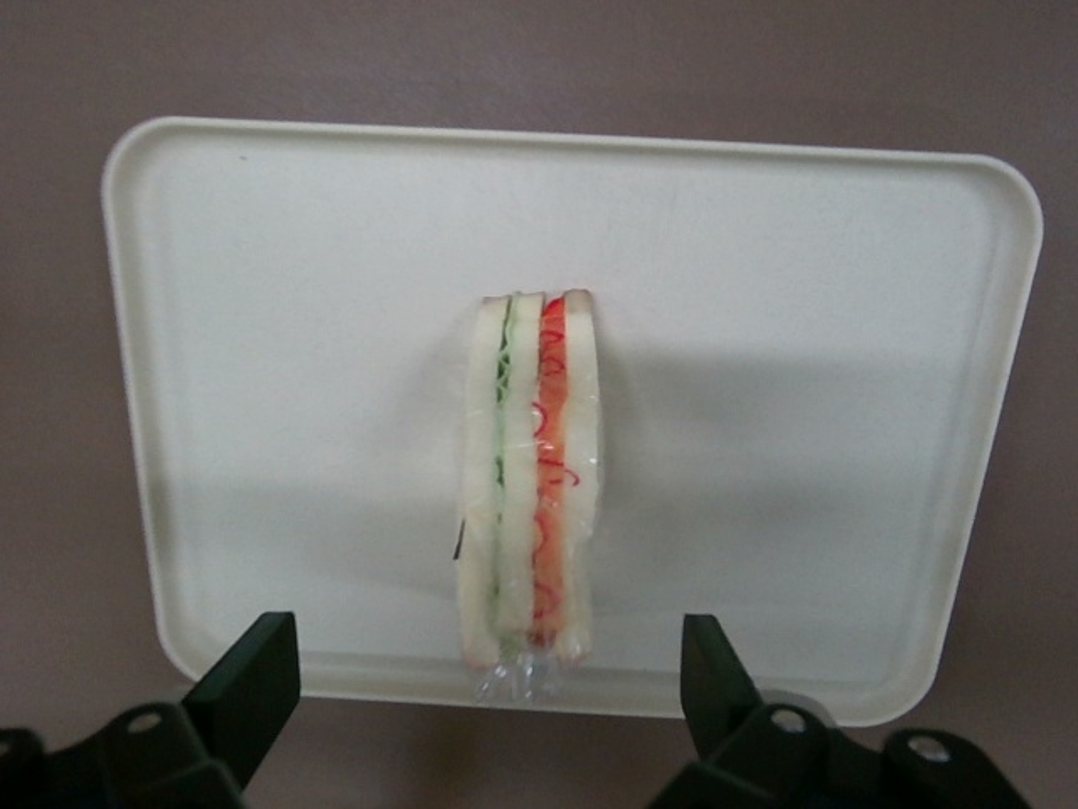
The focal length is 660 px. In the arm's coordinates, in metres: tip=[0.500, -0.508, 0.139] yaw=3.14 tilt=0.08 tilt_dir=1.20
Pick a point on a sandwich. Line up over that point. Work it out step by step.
Sandwich: at (531, 479)
Spot straight below the gripper: (509, 539)
Error right in the image ≈ 0.007 m
Error up in the image ≈ 0.017 m
Image right, in the arm's axes = (cos(yaw), sin(yaw)) = (cos(3.14), sin(3.14)) = (-1.000, 0.002)
Image up, in the arm's axes = (-sin(yaw), cos(yaw)) = (-0.002, -1.000)
Move = error right × image right + error up × image up = 0.007 × (-1.000, 0.002) + 0.017 × (-0.002, -1.000) = (-0.007, -0.017) m
Target = tip + move = (0.500, -0.508) + (-0.007, -0.017) = (0.493, -0.525) m
Distance to move = √((-0.007)² + (-0.017)²) = 0.018 m
Lined up before the move (within 0.02 m)? 0.018 < 0.02, so yes
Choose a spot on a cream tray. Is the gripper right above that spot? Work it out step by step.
Cream tray: at (287, 337)
Spot straight below the gripper: (509, 539)
Error right in the image ≈ -0.103 m
Error up in the image ≈ 0.055 m
Image right, in the arm's axes = (cos(yaw), sin(yaw)) = (cos(3.14), sin(3.14)) = (-1.000, 0.002)
Image up, in the arm's axes = (-sin(yaw), cos(yaw)) = (-0.002, -1.000)
Move = error right × image right + error up × image up = -0.103 × (-1.000, 0.002) + 0.055 × (-0.002, -1.000) = (0.103, -0.055) m
Target = tip + move = (0.500, -0.508) + (0.103, -0.055) = (0.603, -0.563) m
Distance to move = √(0.103² + (-0.055)²) = 0.117 m
Lined up (within 0.02 m)? 0.117 ≥ 0.02, so no
